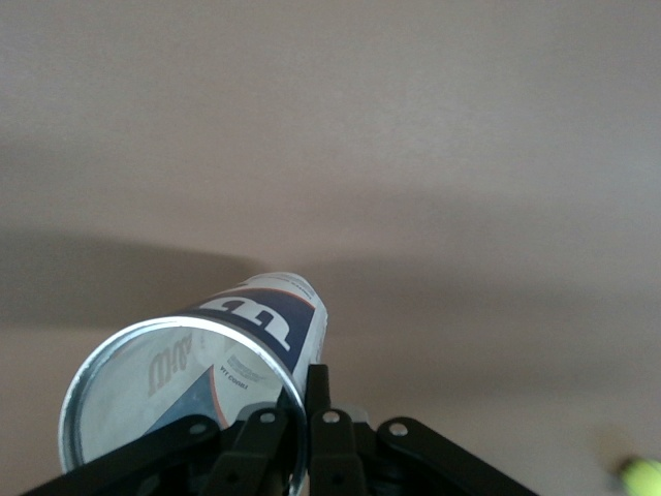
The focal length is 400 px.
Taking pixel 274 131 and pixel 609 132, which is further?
pixel 609 132

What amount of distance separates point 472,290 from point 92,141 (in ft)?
1.27

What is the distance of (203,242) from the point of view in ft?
1.15

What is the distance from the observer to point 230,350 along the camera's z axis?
0.23 m

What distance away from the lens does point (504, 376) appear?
19.28 inches

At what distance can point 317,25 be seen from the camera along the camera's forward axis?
12.92 inches

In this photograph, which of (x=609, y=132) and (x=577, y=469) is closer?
(x=609, y=132)

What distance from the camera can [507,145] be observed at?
406mm

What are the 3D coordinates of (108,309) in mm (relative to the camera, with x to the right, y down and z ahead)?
(-194, 49, 343)

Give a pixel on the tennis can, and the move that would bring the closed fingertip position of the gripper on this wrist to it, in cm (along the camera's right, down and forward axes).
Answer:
[259, 319], offset (-1.8, -3.7, -1.3)

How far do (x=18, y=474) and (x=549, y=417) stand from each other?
600mm

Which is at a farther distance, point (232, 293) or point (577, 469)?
point (577, 469)

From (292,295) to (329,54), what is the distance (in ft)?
0.76

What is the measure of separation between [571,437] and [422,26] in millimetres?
562

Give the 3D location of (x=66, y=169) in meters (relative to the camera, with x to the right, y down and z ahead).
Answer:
(-0.207, -0.064, 0.307)

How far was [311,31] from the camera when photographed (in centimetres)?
32.8

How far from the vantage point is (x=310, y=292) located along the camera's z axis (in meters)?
0.23

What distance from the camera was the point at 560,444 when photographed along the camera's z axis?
55.2 centimetres
